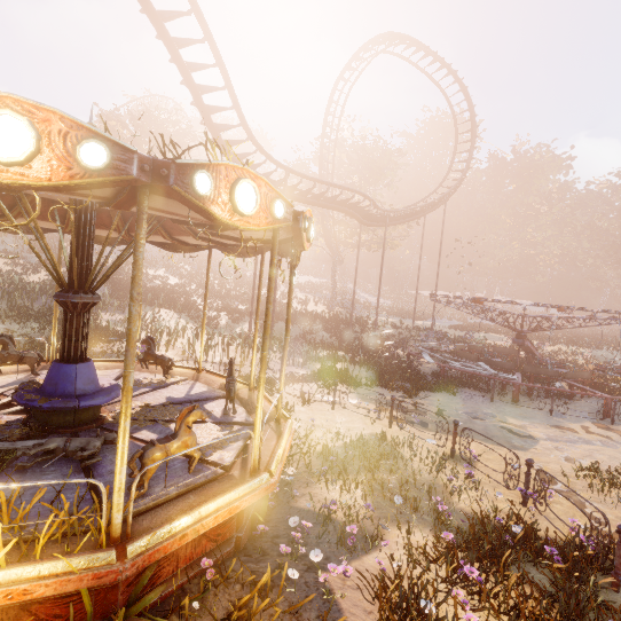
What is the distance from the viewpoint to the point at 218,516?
13.6 feet

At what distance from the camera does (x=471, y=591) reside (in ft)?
17.3

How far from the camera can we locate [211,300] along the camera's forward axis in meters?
32.5

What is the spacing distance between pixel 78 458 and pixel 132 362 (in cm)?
223

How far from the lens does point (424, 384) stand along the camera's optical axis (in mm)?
16296

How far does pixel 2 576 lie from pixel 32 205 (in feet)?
21.1

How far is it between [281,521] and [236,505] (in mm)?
2953

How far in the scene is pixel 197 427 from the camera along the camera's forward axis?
653cm

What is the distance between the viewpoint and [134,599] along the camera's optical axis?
374cm

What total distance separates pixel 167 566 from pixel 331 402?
8.36m

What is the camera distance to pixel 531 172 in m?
74.8

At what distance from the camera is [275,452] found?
5605 millimetres

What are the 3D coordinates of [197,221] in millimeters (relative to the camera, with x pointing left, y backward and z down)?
(1571, -4942, -1234)

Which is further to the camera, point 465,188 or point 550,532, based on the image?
point 465,188

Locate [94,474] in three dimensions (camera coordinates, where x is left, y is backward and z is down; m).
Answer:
(2.80, -4.68, 2.11)

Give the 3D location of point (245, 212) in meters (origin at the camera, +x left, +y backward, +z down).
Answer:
(0.70, -3.86, -1.06)

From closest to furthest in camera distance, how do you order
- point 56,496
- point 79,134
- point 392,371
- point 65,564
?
point 79,134 → point 65,564 → point 56,496 → point 392,371

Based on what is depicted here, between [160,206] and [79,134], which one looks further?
[160,206]

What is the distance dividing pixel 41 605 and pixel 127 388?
85.1 inches

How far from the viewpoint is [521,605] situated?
477 centimetres

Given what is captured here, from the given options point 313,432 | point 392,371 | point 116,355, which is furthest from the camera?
point 392,371

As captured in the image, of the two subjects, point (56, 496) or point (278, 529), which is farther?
point (278, 529)

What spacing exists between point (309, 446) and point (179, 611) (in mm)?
5490
